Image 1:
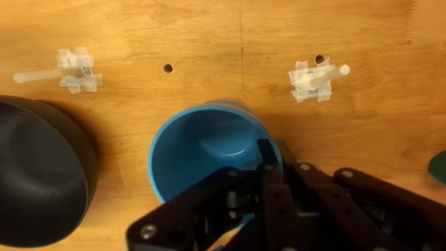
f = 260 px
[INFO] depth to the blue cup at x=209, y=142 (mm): 225
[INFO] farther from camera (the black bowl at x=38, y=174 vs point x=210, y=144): black bowl at x=38, y=174
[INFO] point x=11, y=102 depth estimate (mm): 227
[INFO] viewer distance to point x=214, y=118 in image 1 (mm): 220
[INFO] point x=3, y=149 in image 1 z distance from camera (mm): 305
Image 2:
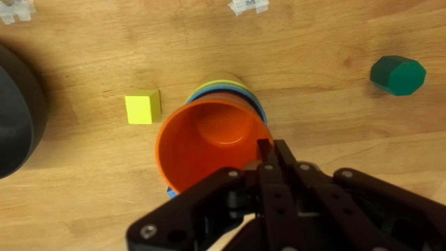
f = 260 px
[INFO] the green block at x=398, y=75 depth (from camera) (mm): 269
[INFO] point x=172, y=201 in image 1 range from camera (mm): 100
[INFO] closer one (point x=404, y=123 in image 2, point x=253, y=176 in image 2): point x=253, y=176 in image 2
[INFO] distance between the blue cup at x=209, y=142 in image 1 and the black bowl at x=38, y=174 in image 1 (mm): 244
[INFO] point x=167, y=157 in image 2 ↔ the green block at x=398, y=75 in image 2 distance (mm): 252
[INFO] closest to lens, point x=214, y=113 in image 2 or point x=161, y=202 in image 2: point x=214, y=113 in image 2
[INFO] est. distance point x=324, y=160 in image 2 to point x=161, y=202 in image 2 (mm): 245
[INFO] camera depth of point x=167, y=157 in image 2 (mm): 189
